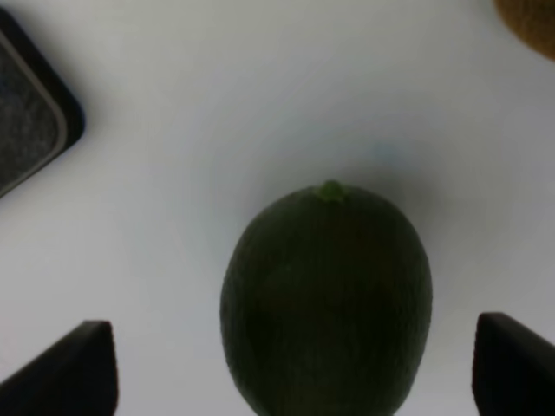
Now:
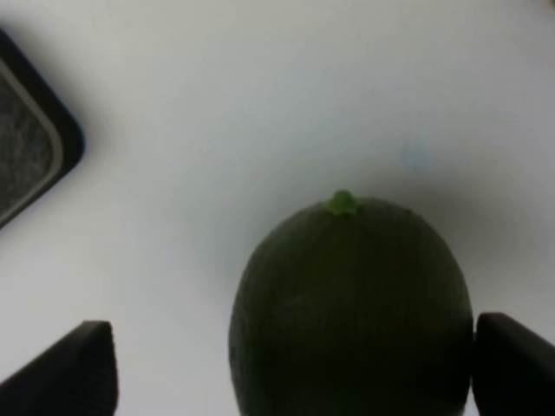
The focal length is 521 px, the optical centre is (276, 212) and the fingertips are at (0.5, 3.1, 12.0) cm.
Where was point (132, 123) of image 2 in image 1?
[130, 106]
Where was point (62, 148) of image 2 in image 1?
[67, 127]
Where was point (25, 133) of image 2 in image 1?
[33, 112]
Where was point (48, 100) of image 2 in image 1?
[54, 83]
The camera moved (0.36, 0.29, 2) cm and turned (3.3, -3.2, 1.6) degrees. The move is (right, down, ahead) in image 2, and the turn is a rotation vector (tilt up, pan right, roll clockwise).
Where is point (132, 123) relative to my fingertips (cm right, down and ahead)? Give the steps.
Same point in image 1: (130, 106)
Lens distortion: small
Corrected for the turn = (130, 106) rotated by (-3.3, 3.2, -1.6) degrees = (160, 142)
Disparity in x = 160 - 132 = 28 px
Pixels from centre = 160 - 276 = -116 px
Depth = (focal length * move right - pixels from centre * move ahead) / disparity = (521 * 0.36 - (-116) * 2) / 28 = (187.56 - (-232)) / 28 = 419.56 / 28 = 15.0 cm
Right of the camera = (x - centre x) * depth / focal length = (132 - 276) * 15.0 / 521 = -4.1 cm
Down from the camera = (y - centre y) * depth / focal length = (123 - 212) * 15.0 / 521 = -2.6 cm
From the fingertips = (right, down, depth) - fingertips = (-4.1, -2.6, 15.0) - (0.5, 3.1, 12.0) = (-4.6, -5.7, 3.0) cm
Between the fingers? no
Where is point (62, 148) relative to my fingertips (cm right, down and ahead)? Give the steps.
Same point in image 1: (67, 127)
Lens distortion: small
Corrected for the turn = (67, 127) rotated by (-3.3, 3.2, -1.6) degrees = (100, 164)
Disparity in x = 100 - 62 = 38 px
Pixels from centre = 100 - 276 = -176 px
Depth = (focal length * move right - pixels from centre * move ahead) / disparity = (521 * 0.36 - (-176) * 2) / 38 = (187.56 - (-352)) / 38 = 539.56 / 38 = 14.2 cm
Right of the camera = (x - centre x) * depth / focal length = (62 - 276) * 14.2 / 521 = -5.8 cm
Down from the camera = (y - centre y) * depth / focal length = (148 - 212) * 14.2 / 521 = -1.7 cm
From the fingertips = (right, down, depth) - fingertips = (-5.8, -1.7, 14.2) - (0.5, 3.1, 12.0) = (-6.3, -4.8, 2.2) cm
Between the fingers? no
